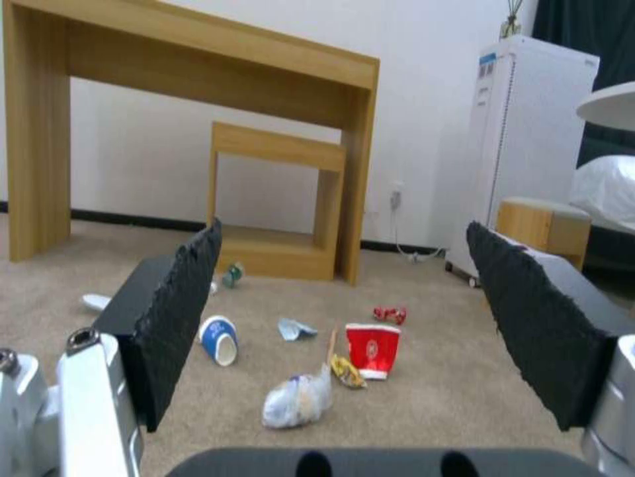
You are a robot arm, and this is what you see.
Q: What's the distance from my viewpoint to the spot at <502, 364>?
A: Depth: 107.1 centimetres.
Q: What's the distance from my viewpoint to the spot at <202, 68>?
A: Depth: 151.4 centimetres.
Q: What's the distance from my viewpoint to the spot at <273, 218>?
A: Depth: 201.7 centimetres.
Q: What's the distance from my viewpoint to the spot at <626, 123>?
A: Depth: 130.3 centimetres.
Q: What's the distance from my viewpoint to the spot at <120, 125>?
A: Depth: 175.7 centimetres.
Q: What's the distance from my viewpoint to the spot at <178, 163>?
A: Depth: 185.3 centimetres.
